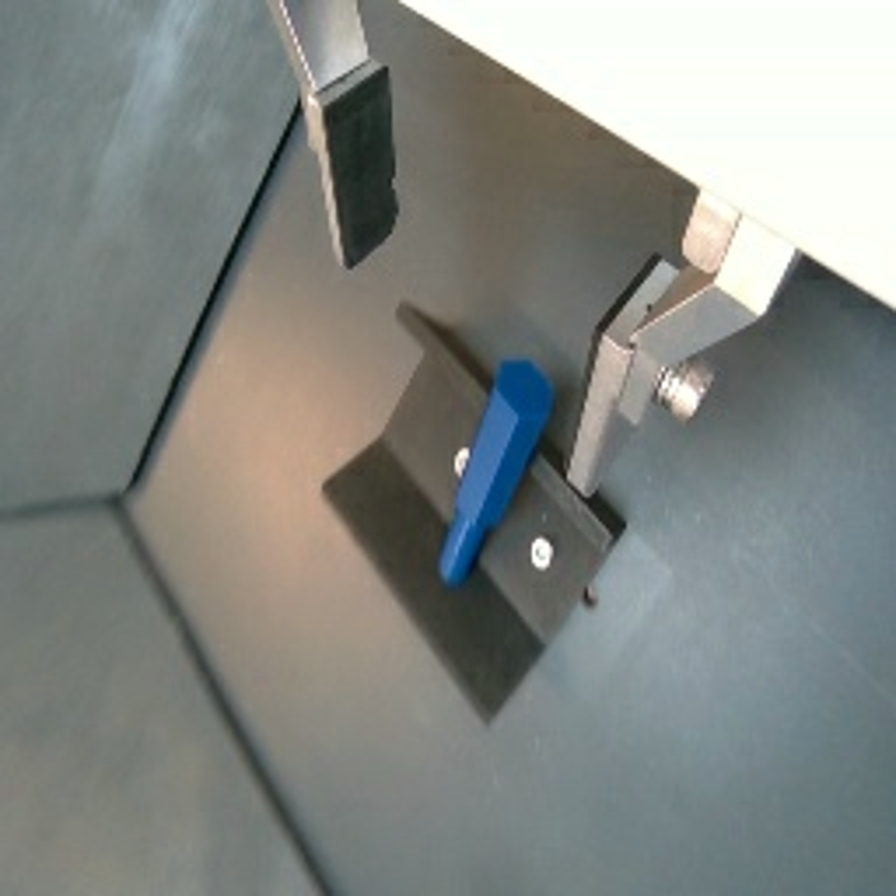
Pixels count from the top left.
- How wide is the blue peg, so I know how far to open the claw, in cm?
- The blue peg: about 2.0 cm.
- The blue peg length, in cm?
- Roughly 9.8 cm.
